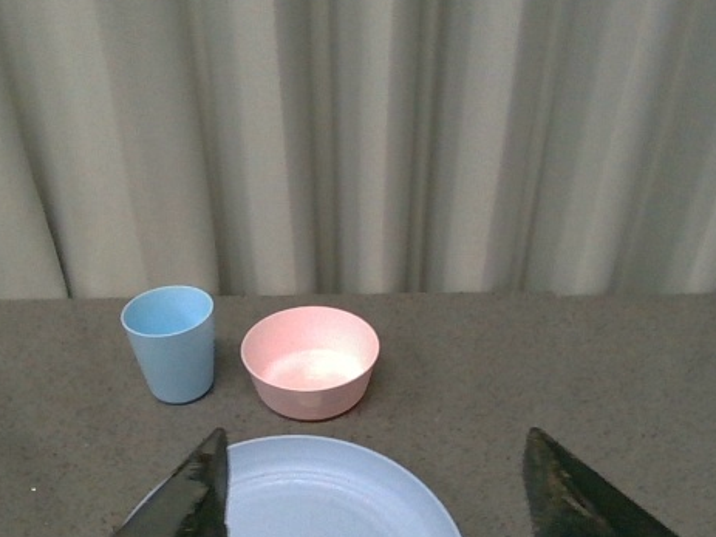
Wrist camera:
Q: Could you check which is nearer to the camera, pixel (x=489, y=305) or pixel (x=39, y=84)?
A: Out of pixel (x=489, y=305) and pixel (x=39, y=84), closest to the camera is pixel (x=39, y=84).
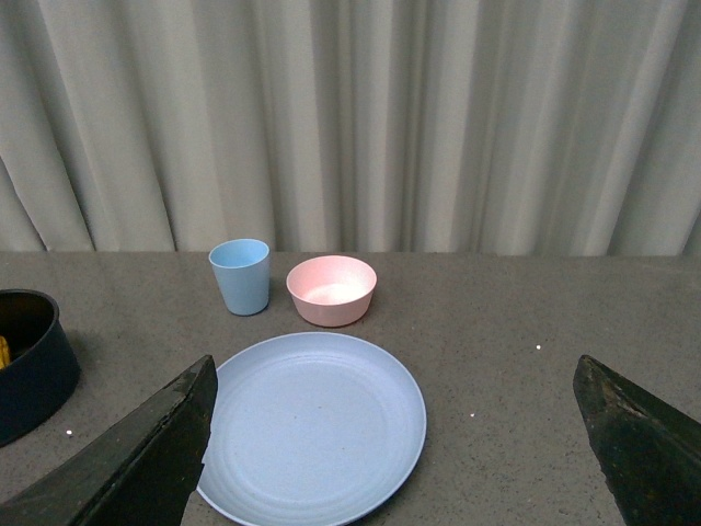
Q: Could you check which is nearer to the camera, pixel (x=279, y=293) or pixel (x=309, y=311)?
A: Out of pixel (x=279, y=293) and pixel (x=309, y=311), closest to the camera is pixel (x=309, y=311).
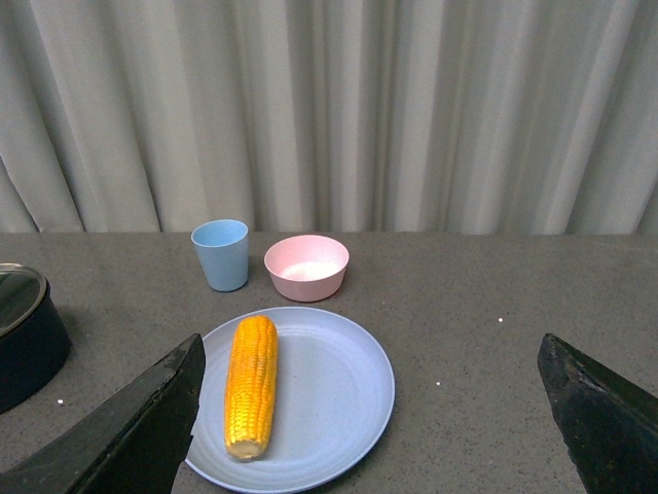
Q: Could you check which is nearer to the camera, pixel (x=213, y=49) or pixel (x=523, y=198)?
A: Out of pixel (x=213, y=49) and pixel (x=523, y=198), closest to the camera is pixel (x=213, y=49).
